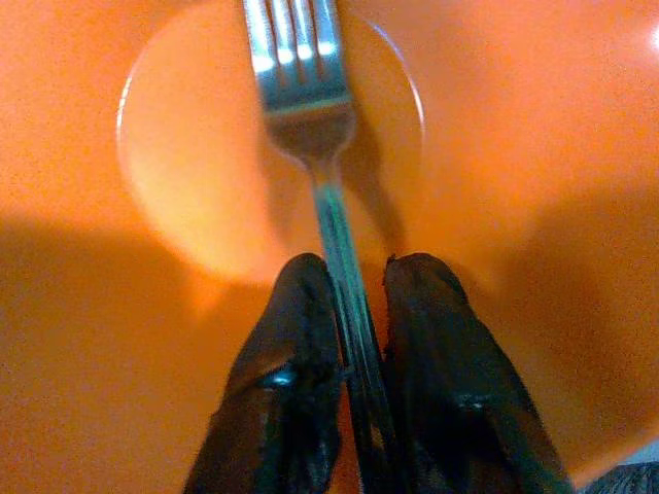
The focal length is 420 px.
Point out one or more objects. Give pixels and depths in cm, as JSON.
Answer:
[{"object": "fork", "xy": [310, 112], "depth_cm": 10.5}]

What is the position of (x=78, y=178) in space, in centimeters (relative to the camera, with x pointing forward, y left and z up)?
(11.1, 6.7, 1.7)

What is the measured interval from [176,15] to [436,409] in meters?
0.114

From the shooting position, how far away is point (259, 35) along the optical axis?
10.6 centimetres

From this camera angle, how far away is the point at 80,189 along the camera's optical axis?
0.111m

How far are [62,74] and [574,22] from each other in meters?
0.126

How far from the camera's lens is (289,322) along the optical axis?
0.230ft

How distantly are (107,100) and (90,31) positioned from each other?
1.7cm

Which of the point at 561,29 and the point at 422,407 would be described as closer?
the point at 422,407

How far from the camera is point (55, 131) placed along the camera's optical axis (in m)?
0.108

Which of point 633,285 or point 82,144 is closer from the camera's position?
point 633,285

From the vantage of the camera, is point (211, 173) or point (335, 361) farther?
point (211, 173)

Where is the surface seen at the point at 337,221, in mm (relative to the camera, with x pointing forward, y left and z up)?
(96, -2, 5)

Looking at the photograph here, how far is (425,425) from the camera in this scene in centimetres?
6.2

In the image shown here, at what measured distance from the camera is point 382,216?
0.115 meters

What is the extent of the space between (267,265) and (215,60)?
0.189 ft

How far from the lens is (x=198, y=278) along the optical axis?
11.6 centimetres

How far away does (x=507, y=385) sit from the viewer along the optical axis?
60mm
